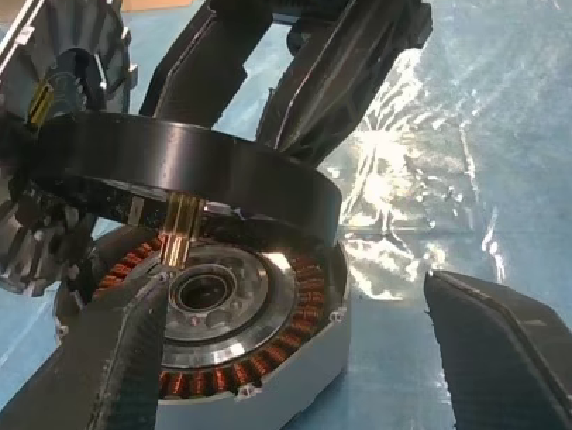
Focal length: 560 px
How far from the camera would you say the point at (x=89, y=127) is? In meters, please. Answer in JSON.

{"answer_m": 0.112}

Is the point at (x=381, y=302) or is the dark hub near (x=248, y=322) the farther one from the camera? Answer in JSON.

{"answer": "point at (x=381, y=302)"}

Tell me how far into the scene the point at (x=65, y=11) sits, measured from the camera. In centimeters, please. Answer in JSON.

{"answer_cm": 14.0}

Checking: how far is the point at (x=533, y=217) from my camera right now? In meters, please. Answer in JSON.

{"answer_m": 0.230}

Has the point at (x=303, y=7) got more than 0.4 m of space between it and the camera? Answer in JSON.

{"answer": false}

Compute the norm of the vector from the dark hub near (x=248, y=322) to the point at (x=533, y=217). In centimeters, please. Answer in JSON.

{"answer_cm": 13.2}

